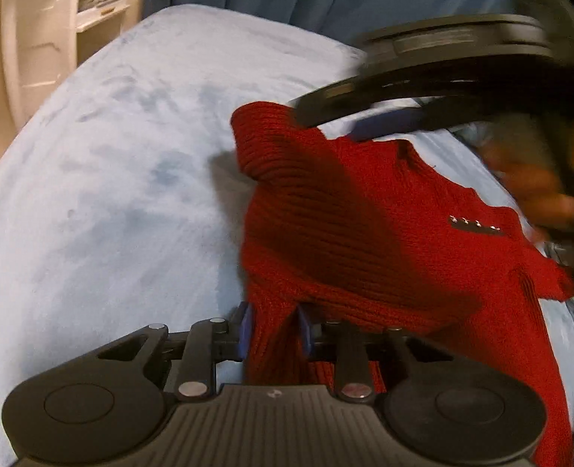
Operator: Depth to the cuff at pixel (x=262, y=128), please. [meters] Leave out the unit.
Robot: 0.17
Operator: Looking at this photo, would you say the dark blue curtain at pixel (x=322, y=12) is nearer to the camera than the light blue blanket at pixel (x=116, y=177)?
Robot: no
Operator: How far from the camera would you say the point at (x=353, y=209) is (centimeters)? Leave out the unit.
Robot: 15
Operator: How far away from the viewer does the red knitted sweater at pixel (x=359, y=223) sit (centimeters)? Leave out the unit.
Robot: 15
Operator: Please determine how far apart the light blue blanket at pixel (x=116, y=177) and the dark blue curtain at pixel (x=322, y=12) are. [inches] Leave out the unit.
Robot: 45
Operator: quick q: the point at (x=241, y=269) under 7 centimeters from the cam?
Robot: no
